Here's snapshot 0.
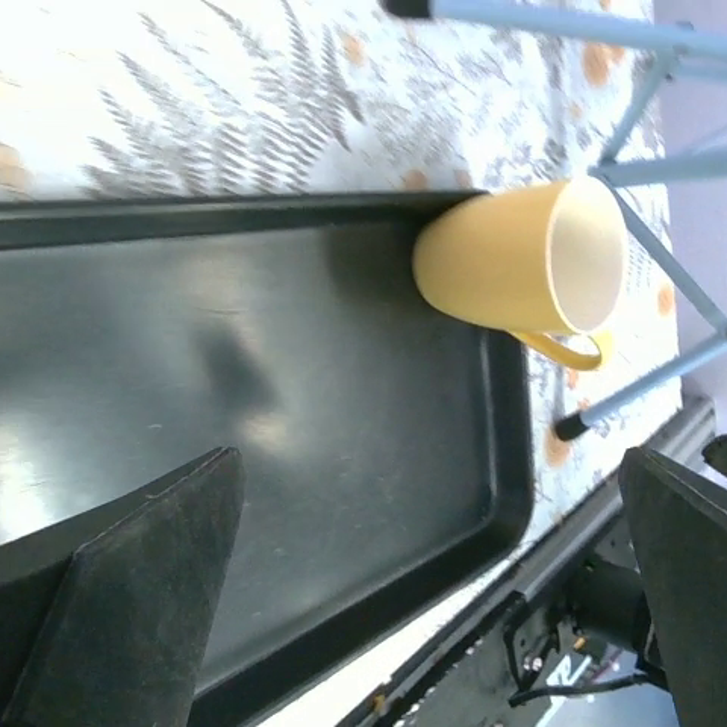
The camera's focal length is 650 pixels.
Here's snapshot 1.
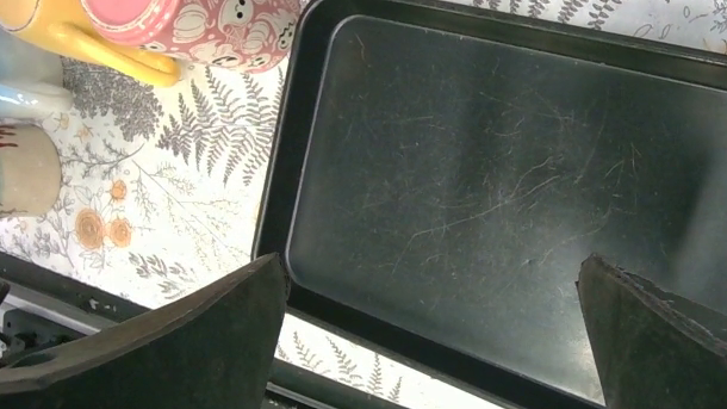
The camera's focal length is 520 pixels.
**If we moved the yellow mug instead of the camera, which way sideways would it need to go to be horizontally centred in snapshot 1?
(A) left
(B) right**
B

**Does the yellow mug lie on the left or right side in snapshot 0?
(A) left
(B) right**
B

